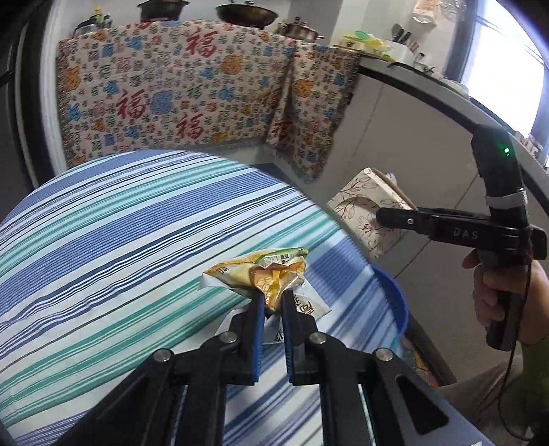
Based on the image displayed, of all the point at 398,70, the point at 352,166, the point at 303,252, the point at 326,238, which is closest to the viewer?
the point at 303,252

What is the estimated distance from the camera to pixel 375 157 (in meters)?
0.689

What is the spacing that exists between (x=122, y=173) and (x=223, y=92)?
628 millimetres

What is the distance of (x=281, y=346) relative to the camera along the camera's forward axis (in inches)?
6.82

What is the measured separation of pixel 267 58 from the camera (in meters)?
0.717

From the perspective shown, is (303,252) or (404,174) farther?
(404,174)

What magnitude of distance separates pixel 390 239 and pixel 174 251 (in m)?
0.227

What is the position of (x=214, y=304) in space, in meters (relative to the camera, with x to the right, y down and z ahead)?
(-0.057, 0.077, 0.189)

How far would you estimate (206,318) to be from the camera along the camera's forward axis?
0.176 meters

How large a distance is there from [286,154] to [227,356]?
1.044 m

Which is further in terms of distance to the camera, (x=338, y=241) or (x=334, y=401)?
(x=338, y=241)

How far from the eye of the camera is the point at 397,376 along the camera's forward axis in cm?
4.4

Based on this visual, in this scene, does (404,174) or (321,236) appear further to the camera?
(404,174)

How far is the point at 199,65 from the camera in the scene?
611mm

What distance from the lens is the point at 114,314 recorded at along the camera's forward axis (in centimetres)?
14.8

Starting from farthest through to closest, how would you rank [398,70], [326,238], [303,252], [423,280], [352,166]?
[352,166] → [423,280] → [398,70] → [326,238] → [303,252]

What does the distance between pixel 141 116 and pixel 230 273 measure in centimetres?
81.8

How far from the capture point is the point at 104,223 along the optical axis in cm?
22.1

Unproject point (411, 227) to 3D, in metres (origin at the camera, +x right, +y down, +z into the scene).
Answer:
(0.116, 0.002, 0.157)

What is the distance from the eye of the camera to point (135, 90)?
54.1 centimetres

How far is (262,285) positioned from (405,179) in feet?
2.270

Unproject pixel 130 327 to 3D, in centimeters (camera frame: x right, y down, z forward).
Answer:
(-13.1, 9.2, 14.5)

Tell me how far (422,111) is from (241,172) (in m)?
0.590
